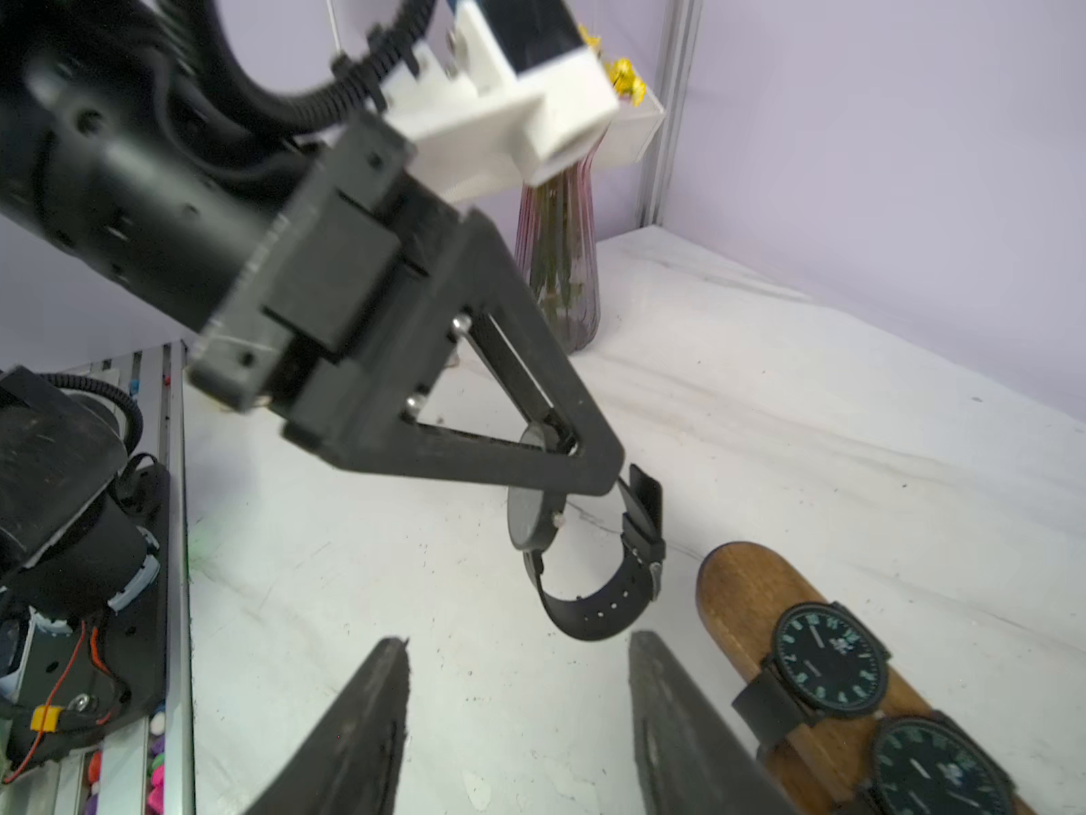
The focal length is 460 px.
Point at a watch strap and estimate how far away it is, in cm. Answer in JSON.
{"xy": [768, 708], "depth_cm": 19.3}
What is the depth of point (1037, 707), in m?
0.254
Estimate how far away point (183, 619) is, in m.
0.302
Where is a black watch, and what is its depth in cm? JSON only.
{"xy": [822, 674], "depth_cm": 18.7}
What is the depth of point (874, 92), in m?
0.489
